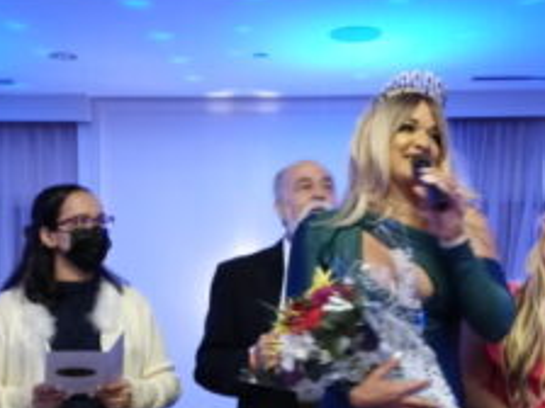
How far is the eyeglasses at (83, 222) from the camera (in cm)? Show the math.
Endpoints: (58, 225), (114, 220)
True size ≈ 14.4 cm
Size in pixels = √((114 - 58)² + (225 - 220)²) = 56 px
Focal length ≈ 1130 px
Depth = focal length × true size / size in pixels = 1130 × 14.4 / 56 = 290.6 cm
